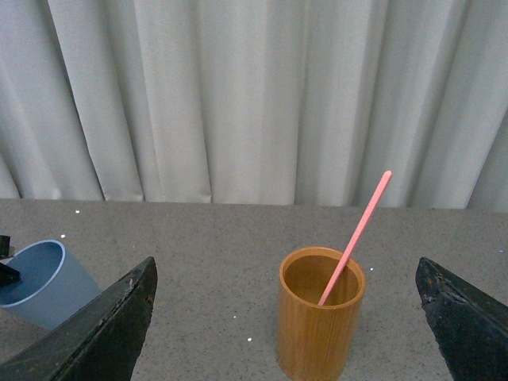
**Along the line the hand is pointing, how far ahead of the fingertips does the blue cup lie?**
14.4 cm

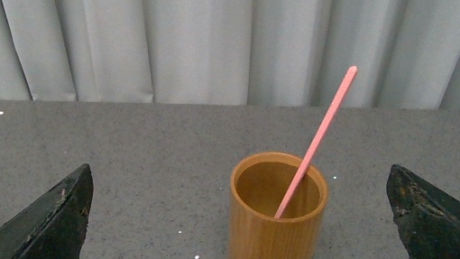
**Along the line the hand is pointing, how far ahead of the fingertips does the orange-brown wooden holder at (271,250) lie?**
11.4 cm

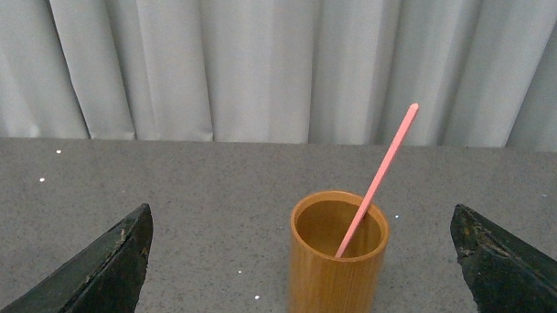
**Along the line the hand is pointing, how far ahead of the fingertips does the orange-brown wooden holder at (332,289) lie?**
11.6 cm

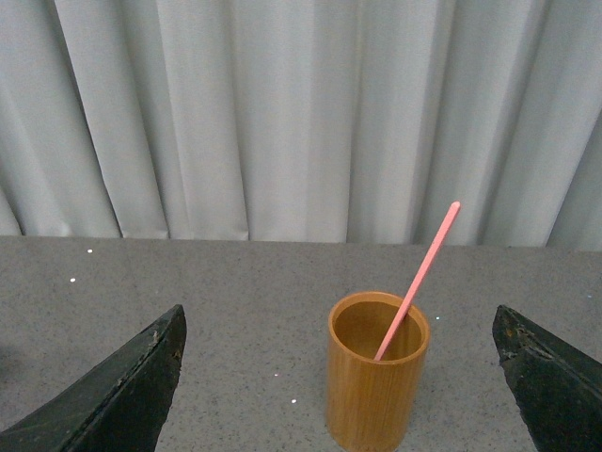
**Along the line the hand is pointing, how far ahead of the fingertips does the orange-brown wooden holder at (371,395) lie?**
11.6 cm

